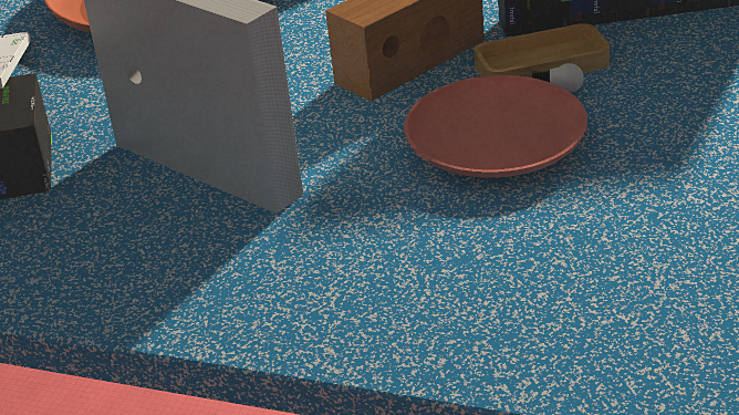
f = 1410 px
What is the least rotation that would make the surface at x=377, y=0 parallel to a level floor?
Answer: 0°.
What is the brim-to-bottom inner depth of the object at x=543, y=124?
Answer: 1.3 cm.
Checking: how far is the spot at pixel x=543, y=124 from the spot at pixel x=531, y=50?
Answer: 11.4 cm.
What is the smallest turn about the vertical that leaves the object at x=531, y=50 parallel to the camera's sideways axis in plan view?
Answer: 14°.
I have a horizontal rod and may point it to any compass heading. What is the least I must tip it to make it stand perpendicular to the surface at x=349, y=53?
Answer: 0°.
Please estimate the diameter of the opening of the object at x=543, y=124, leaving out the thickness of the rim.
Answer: 12.8 cm.
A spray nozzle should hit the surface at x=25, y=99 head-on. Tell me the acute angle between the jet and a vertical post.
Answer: 0°.
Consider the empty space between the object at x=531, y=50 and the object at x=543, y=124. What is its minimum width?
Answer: 0.6 cm.
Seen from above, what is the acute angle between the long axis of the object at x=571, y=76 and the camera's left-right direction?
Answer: 6°.
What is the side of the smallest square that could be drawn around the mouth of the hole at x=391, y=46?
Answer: 1.8 cm.
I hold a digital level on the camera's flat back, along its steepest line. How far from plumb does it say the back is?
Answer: 35°.
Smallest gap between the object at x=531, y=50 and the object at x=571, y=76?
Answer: 0.5 cm.
